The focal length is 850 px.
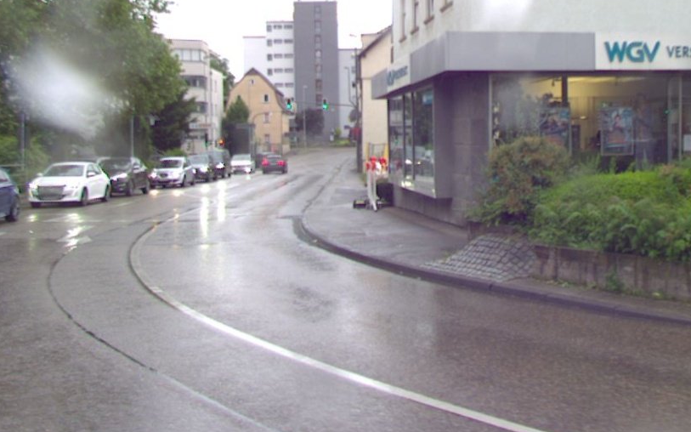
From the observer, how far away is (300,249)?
613 inches

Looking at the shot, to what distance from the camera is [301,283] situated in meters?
11.2

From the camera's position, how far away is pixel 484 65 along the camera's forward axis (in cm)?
1457

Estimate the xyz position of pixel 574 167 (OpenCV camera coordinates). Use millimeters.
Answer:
(3208, -655, 11597)

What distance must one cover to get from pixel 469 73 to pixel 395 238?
3.20 metres

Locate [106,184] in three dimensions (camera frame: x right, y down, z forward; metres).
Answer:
(-8.55, -1.15, 31.33)

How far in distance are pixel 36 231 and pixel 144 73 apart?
2354cm

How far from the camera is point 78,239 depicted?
1742 centimetres

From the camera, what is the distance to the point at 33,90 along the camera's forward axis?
37486 millimetres

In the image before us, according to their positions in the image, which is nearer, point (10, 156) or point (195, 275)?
point (195, 275)

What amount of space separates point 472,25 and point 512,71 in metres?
1.14

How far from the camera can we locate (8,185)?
22.0 m

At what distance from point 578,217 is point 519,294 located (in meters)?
1.34

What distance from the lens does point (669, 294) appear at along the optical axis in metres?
9.00

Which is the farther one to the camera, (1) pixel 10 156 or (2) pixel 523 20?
(1) pixel 10 156

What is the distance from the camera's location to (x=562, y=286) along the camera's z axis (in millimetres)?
10025

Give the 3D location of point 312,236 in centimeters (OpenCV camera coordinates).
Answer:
(-66, 40, 1762)

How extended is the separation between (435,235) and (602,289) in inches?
231

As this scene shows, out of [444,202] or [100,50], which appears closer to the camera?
[444,202]

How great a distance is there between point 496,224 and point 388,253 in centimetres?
228

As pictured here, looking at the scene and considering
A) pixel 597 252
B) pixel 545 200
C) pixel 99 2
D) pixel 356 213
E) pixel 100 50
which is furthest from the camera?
pixel 100 50

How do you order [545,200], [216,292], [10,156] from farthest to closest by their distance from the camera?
1. [10,156]
2. [545,200]
3. [216,292]

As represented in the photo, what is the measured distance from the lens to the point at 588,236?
414 inches
